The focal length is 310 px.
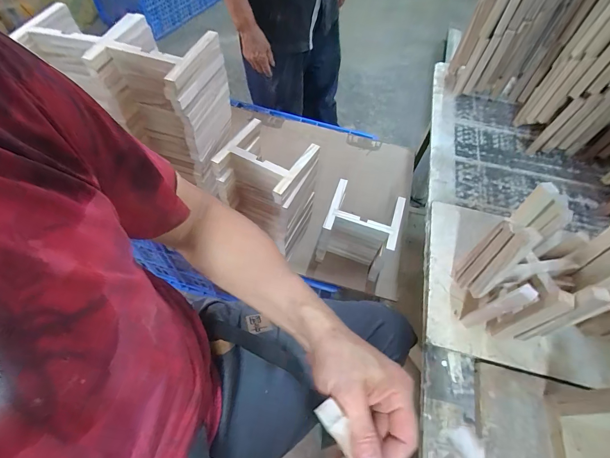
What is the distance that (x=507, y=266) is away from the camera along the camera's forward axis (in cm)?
40.5

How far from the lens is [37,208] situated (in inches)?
6.81

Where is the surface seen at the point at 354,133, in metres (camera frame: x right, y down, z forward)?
(0.174, -0.331, 1.088)

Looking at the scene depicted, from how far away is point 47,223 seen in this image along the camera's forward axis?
176 mm

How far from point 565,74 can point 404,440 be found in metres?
0.764

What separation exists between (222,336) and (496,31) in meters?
0.845

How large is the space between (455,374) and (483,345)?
0.066 m

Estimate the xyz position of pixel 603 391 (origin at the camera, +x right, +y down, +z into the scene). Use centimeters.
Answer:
(38.2, 20.8, 39.9)

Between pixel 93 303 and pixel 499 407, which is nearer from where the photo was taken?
pixel 93 303

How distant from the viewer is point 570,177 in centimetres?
72.2

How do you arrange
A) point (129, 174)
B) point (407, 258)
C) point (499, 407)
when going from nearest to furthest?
1. point (129, 174)
2. point (499, 407)
3. point (407, 258)

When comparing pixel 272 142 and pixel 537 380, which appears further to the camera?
pixel 272 142

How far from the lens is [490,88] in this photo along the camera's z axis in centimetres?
81.8

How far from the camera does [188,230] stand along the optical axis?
0.381 m

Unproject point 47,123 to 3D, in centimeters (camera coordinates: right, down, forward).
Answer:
(-15.5, -6.4, 18.7)

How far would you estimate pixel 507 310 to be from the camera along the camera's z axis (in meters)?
0.422

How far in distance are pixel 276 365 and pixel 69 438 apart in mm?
321

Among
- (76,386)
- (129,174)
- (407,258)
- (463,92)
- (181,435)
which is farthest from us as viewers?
(407,258)

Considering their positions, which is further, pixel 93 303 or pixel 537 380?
pixel 537 380

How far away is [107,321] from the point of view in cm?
20.6

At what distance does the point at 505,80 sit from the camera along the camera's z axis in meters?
0.794

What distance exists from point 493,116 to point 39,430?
0.982 meters

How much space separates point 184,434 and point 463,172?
2.306 ft
